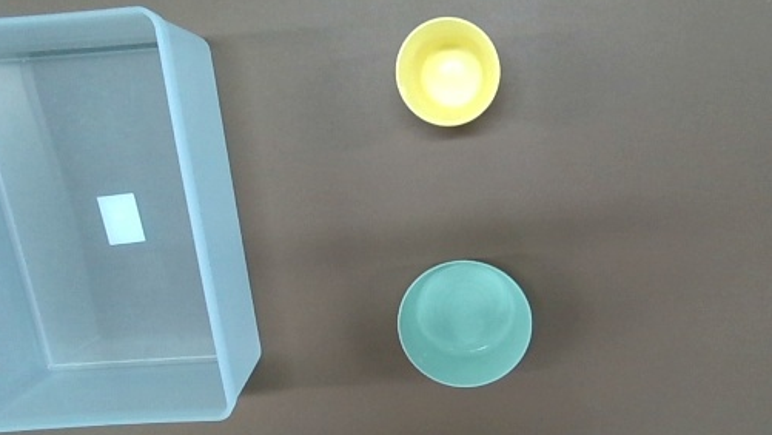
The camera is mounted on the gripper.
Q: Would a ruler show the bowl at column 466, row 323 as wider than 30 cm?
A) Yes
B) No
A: B) No
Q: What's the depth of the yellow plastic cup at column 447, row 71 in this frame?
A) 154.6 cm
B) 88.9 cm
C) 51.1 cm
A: C) 51.1 cm
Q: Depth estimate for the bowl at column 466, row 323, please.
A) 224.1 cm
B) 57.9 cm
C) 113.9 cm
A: B) 57.9 cm
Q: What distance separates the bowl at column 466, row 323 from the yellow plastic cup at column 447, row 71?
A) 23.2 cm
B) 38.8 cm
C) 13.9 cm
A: A) 23.2 cm
